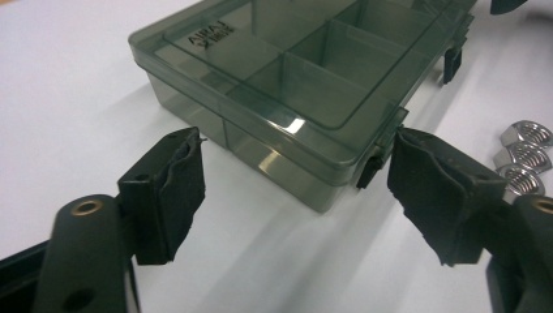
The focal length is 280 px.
Prompt: Estimate the real-world distance between the point at (526, 290) and the black latch at pixel (371, 164). [centimetres] Digits only.
Response: 8.3

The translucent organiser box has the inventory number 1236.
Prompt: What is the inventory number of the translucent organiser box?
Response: 1236

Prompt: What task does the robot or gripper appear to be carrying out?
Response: Possibly reaching for a plastic case

Prompt: Which is closer to the camera if you compare the point at (104, 221) and the point at (44, 90)?
Response: point at (104, 221)

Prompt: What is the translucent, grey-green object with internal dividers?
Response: A compartmented plastic storage box

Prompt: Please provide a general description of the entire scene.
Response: A translucent grey-green plastic box with divided compartments rests on a white surface, with its lid closed. Two dark gripper fingers extend into view from the lower left and right. Several shiny, threaded metal parts are lined up near the right edge.

Prompt: need distance the point at (44, 90) to the point at (9, 217)
[centimetres] Digits only.
Response: 9.6

Prompt: Which is nearer in depth, the point at (526, 290) or the black latch at pixel (371, 164)?
Response: point at (526, 290)

